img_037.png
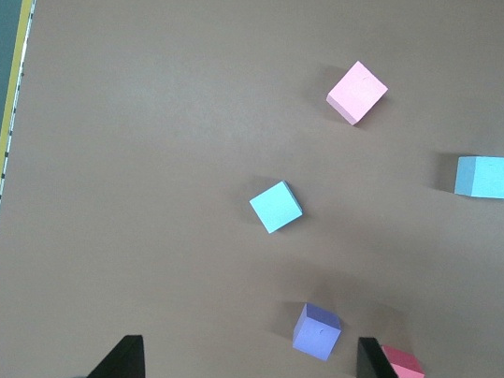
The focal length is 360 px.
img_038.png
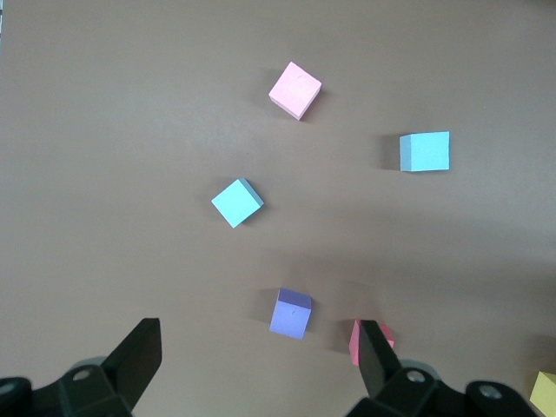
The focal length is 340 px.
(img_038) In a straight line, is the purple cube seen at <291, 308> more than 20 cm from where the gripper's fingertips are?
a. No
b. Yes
b
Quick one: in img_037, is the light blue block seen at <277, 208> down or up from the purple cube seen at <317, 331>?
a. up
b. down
a
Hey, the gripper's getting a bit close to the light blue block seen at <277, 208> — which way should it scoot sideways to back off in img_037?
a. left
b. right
a
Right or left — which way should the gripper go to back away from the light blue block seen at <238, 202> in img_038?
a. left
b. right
b
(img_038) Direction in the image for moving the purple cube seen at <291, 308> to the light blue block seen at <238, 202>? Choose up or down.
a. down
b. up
b
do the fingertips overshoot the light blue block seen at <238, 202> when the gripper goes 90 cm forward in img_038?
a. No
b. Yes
b
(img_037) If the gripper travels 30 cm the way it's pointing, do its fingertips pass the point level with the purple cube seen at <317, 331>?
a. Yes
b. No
b
